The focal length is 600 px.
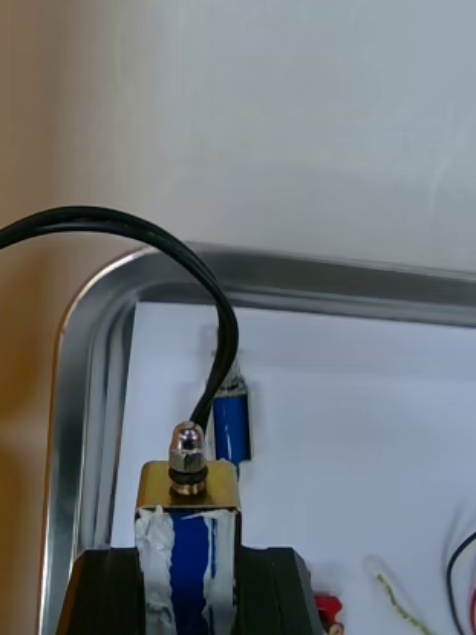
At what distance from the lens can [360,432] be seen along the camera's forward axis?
248 millimetres

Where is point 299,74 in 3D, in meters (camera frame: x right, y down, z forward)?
(0.021, -0.085, 0.207)

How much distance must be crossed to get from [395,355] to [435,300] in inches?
1.64

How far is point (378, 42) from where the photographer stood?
209 mm

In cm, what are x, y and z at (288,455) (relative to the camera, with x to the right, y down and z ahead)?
(2.0, 5.4, 24.5)

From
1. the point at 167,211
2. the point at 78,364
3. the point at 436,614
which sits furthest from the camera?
the point at 436,614

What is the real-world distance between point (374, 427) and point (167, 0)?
0.177 meters

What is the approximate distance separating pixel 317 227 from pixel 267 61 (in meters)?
0.061

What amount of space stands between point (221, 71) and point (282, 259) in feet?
0.229

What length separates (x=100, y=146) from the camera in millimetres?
202

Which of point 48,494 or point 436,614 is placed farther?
point 436,614

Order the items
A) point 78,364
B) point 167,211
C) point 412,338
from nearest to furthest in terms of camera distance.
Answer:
point 78,364, point 167,211, point 412,338

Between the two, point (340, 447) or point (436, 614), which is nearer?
point (340, 447)

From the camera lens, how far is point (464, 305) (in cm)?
20.8

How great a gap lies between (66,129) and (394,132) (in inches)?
4.59

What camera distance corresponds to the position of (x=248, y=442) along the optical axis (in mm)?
228

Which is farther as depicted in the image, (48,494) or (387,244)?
(387,244)

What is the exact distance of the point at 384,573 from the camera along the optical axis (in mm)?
269

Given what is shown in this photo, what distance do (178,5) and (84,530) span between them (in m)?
0.186

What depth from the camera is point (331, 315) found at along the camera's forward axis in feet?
0.759

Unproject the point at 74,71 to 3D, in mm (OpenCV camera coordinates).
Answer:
(-55, -83, 193)

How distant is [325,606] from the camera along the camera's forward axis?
26.1 cm

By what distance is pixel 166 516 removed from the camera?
89 mm
